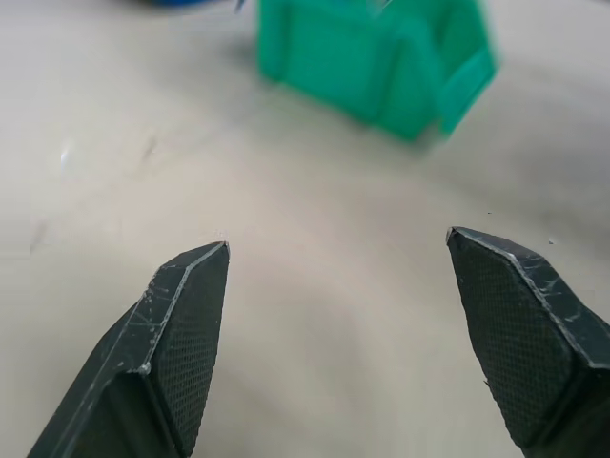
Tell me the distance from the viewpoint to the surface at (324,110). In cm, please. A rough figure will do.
27 cm
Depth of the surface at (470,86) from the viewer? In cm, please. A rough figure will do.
26 cm
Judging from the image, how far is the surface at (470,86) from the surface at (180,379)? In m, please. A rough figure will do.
0.27 m
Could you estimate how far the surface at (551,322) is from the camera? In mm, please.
61 mm
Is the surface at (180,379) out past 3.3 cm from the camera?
Yes
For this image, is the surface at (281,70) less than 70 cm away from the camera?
Yes
